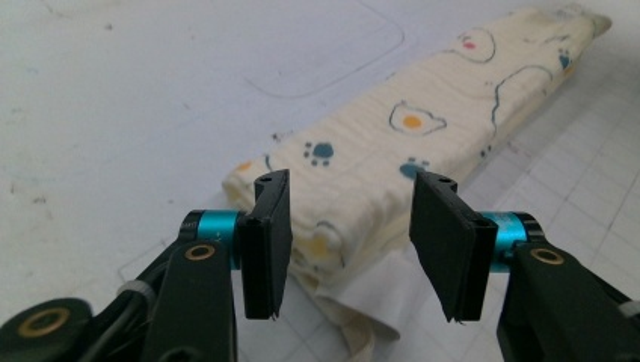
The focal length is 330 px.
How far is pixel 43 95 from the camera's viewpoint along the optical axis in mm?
185

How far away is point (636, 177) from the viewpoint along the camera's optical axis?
0.670 feet

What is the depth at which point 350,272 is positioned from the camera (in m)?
0.129

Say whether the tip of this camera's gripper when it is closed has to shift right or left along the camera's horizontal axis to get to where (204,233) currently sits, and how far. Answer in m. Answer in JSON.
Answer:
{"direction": "left", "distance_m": 0.038}

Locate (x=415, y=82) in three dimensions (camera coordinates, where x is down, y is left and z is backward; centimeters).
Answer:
(-6.0, -5.8, -19.7)

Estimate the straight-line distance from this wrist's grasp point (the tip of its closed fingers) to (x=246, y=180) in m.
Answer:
0.047

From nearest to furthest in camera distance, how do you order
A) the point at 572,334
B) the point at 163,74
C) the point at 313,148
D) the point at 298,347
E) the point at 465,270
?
the point at 572,334 → the point at 465,270 → the point at 298,347 → the point at 313,148 → the point at 163,74

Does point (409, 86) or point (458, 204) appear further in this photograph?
point (409, 86)

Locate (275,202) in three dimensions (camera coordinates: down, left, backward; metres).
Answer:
(0.006, 0.011, -0.083)

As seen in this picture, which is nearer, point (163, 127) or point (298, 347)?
point (298, 347)

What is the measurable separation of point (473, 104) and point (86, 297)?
21.4 centimetres

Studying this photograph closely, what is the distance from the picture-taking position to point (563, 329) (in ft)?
0.166

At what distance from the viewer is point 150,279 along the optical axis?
0.069 m

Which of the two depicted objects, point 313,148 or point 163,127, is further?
point 163,127

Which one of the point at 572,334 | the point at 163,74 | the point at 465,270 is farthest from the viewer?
the point at 163,74

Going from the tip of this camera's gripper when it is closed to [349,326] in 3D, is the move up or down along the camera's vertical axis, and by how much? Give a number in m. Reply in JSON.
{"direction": "down", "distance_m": 0.050}

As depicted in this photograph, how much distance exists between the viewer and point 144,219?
5.88 inches

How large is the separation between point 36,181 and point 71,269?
0.173ft

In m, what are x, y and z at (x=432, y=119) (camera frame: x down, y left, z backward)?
(-0.034, -0.063, -0.183)

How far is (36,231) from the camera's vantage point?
140 millimetres

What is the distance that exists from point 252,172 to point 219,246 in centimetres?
7.4

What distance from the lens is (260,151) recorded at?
18.0 centimetres

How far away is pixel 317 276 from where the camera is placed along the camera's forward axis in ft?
0.414

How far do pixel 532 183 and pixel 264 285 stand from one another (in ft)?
0.591

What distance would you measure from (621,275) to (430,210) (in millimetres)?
144

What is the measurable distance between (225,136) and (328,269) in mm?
102

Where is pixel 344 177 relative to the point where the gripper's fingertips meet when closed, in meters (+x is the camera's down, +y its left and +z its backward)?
(-0.009, -0.002, -0.037)
